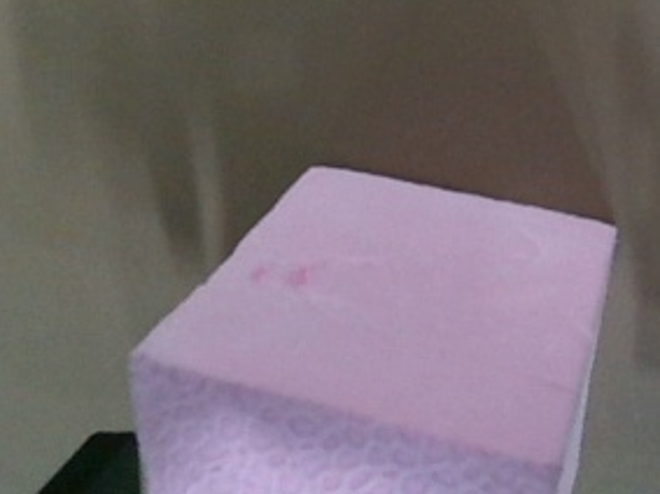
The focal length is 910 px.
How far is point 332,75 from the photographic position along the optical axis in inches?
6.57

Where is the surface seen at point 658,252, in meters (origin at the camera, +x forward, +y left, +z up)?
(0.156, -0.059, -0.001)

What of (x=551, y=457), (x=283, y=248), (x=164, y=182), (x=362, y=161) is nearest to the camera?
(x=551, y=457)

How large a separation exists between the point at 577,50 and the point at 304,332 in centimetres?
6.4

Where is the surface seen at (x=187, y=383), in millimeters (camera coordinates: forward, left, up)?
(128, 19, -18)

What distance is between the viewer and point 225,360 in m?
0.128

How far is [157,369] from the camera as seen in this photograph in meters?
0.129

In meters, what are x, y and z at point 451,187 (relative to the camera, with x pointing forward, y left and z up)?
(0.168, -0.023, 0.011)

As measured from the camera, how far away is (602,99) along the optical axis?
0.148 m

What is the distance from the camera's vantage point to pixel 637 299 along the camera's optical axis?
0.162m

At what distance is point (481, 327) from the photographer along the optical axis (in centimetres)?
13.2

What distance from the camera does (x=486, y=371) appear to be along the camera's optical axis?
124mm

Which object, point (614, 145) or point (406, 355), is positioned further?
point (614, 145)

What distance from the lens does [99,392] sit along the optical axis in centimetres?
23.5

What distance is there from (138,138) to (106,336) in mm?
55

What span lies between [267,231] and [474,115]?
42 mm

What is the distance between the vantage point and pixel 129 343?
0.223 meters

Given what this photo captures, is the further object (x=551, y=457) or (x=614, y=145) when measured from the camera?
(x=614, y=145)

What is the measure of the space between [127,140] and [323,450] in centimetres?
9.5

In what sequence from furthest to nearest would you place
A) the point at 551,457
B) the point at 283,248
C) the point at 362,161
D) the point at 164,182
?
the point at 164,182 → the point at 362,161 → the point at 283,248 → the point at 551,457

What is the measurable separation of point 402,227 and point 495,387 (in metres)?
0.042

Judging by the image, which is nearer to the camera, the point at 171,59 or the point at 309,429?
the point at 309,429
